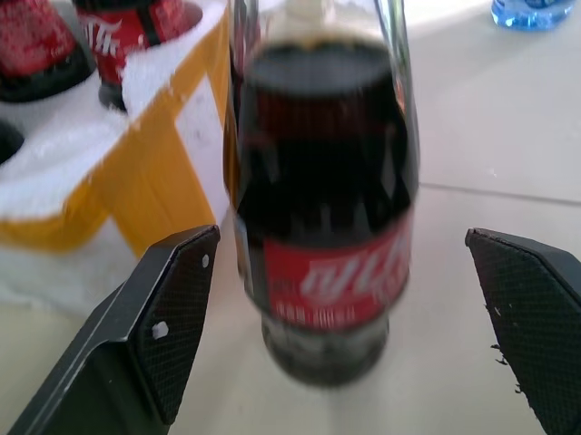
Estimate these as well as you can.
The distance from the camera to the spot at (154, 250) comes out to 0.077 meters.
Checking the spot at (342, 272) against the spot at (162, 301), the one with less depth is the spot at (162, 301).
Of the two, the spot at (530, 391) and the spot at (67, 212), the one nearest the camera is the spot at (530, 391).
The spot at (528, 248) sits 0.078 meters from the camera.
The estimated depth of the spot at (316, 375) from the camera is 0.156 meters.
